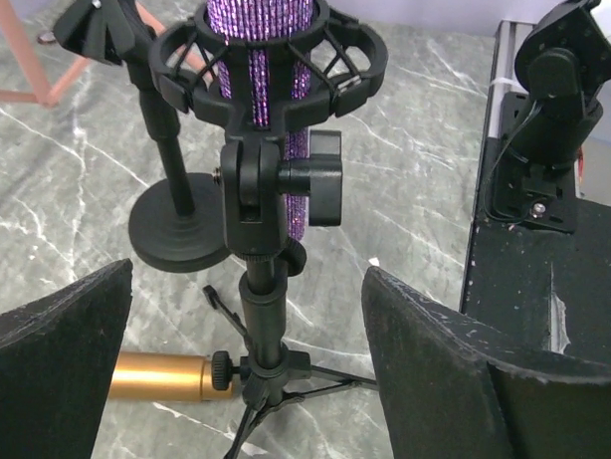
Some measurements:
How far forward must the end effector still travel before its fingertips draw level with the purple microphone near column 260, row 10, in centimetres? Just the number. 7.1
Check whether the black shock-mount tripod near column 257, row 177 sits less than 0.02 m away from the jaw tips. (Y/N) N.
